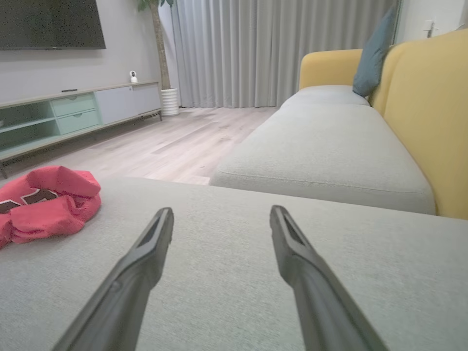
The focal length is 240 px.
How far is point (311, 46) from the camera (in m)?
3.12
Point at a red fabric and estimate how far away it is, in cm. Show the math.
Position in the image: (43, 206)
Edges: (12, 181), (29, 241)
Size in pixels = √((29 - 12)² + (241 - 181)²) = 62 px
Actual size ≈ 9.3 cm
Distance from the camera = focal length × actual size / size in pixels = 240 × 9.3 / 62 = 36.0 cm
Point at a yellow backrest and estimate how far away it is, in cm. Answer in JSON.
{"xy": [455, 112], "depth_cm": 52.2}
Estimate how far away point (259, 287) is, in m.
0.26
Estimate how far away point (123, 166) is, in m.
1.76
